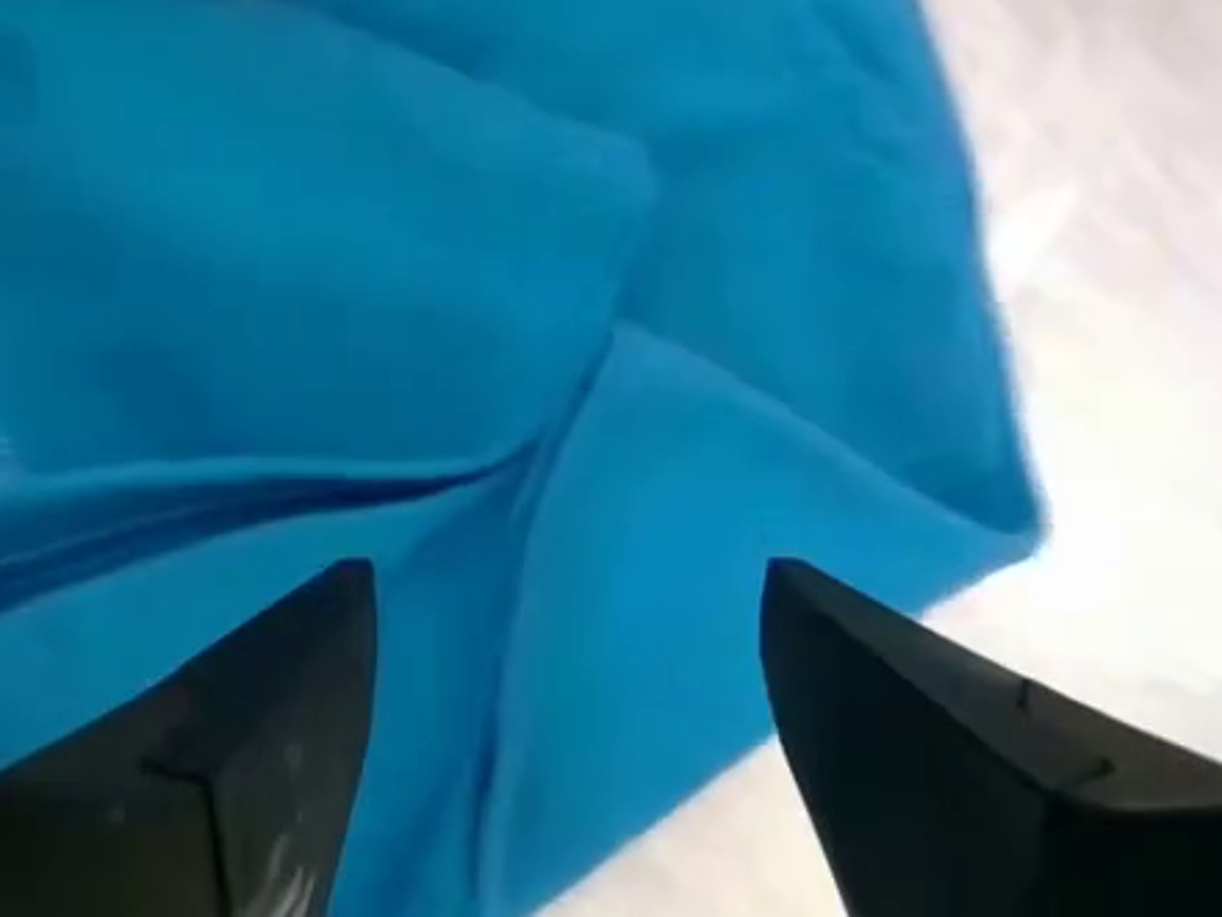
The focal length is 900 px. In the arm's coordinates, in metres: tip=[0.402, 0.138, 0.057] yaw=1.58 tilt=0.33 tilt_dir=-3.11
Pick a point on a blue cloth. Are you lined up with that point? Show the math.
Blue cloth: at (428, 261)
Where the gripper would land: (543, 547)
Gap right in the picture ≈ -0.021 m
Gap up in the picture ≈ 0.050 m
Picture right, in the arm's axes = (cos(yaw), sin(yaw)) = (cos(1.58), sin(1.58)) = (-0.009, 1.000)
Picture up, in the arm's axes = (-sin(yaw), cos(yaw)) = (-1.000, -0.009)
Move = gap right · picture right + gap up · picture up = -0.021 · (-0.009, 1.000) + 0.050 · (-1.000, -0.009) = (-0.050, -0.021) m
New position = tip + move = (0.402, 0.138) + (-0.050, -0.021) = (0.352, 0.117) m
Length of the move = √((-0.050)² + (-0.021)²) = 0.054 m
Lined up (within 0.02 m)? 0.054 ≥ 0.02, so no
